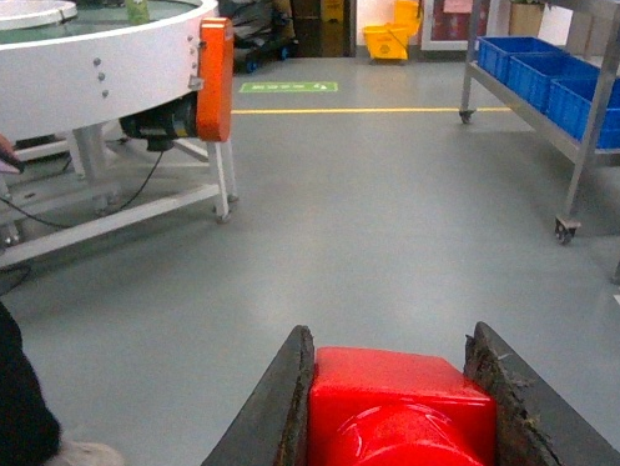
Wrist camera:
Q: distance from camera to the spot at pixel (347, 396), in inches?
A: 3.2 in from the camera.
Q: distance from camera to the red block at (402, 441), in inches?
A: 2.7 in from the camera.
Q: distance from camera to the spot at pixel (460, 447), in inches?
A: 2.7 in from the camera.
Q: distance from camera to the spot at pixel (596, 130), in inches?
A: 67.7 in from the camera.
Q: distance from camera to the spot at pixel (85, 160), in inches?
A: 86.2 in from the camera.
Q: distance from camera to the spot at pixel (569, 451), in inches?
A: 2.5 in from the camera.
